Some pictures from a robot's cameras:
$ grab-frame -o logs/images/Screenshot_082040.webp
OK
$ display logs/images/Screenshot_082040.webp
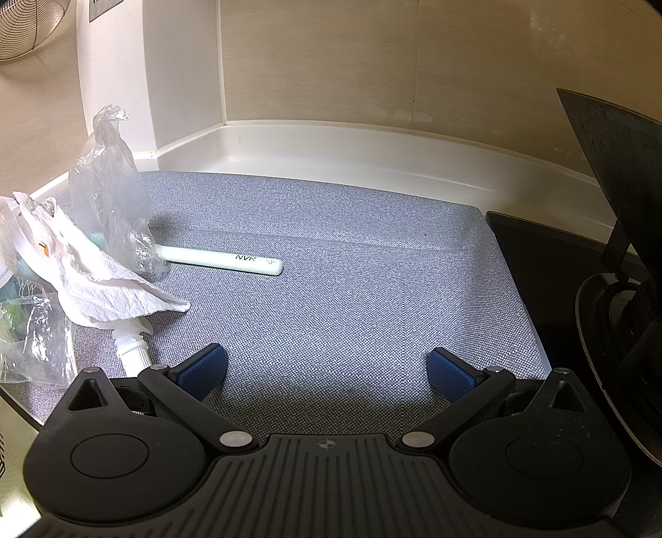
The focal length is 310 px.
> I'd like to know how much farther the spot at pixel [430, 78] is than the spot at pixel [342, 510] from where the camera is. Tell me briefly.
0.268 m farther.
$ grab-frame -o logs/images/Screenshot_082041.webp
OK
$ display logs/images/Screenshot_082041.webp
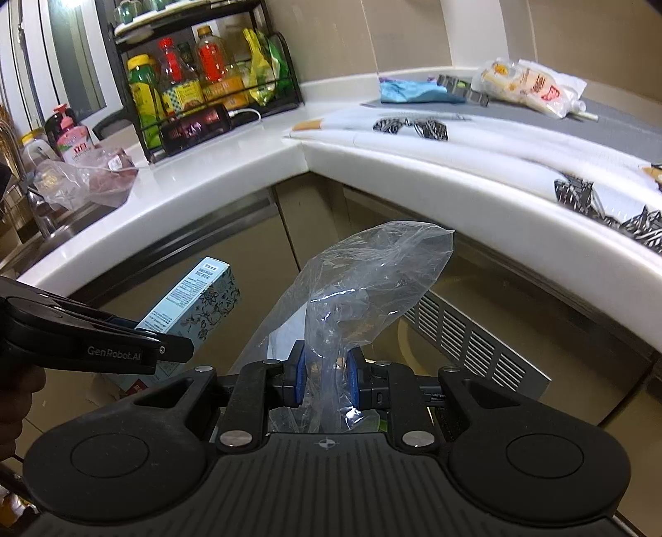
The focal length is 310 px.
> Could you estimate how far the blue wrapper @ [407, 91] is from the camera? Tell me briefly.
The camera is 0.402 m from the blue wrapper @ [407, 91].
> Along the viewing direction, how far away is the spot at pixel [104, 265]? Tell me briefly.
About 0.285 m.
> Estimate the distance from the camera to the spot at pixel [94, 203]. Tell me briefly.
Roughly 0.569 m.
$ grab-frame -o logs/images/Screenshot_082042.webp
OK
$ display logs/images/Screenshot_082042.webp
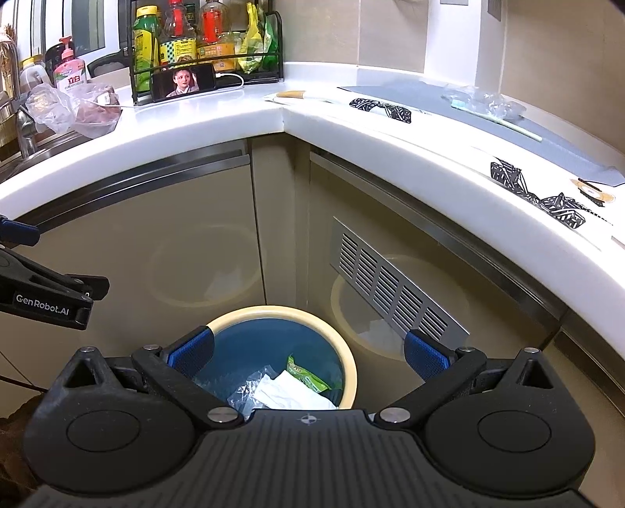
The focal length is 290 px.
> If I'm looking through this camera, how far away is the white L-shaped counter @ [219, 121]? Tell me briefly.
It's 0.330 m away.
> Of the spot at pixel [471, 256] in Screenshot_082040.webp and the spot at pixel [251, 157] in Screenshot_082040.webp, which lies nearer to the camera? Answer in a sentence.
The spot at pixel [471, 256] in Screenshot_082040.webp is nearer the lens.
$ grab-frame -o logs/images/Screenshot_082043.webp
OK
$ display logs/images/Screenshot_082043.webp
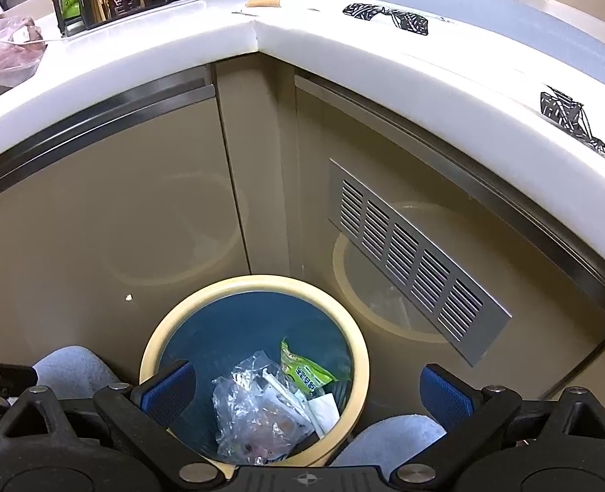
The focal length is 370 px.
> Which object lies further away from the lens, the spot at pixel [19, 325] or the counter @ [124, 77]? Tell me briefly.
The spot at pixel [19, 325].
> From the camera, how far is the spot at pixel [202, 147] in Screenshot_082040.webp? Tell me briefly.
It's about 0.373 m away.
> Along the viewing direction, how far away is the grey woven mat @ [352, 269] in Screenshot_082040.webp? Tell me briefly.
0.202 m from the camera.
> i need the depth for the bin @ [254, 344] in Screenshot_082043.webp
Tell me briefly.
Estimated at 0.547 m.
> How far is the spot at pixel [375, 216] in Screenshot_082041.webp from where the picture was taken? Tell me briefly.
Roughly 0.331 m from the viewpoint.
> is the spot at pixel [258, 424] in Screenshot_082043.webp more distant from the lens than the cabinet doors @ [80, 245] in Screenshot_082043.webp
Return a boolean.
true
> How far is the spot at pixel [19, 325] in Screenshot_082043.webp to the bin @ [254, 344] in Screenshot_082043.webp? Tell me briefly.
My estimate is 0.349 m.
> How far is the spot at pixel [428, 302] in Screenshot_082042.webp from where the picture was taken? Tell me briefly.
It's about 0.282 m away.
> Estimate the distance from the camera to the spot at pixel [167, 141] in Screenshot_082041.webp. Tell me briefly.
Roughly 0.586 m from the viewpoint.
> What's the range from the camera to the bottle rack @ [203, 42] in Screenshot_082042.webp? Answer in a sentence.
The camera is 0.558 m from the bottle rack @ [203, 42] in Screenshot_082042.webp.
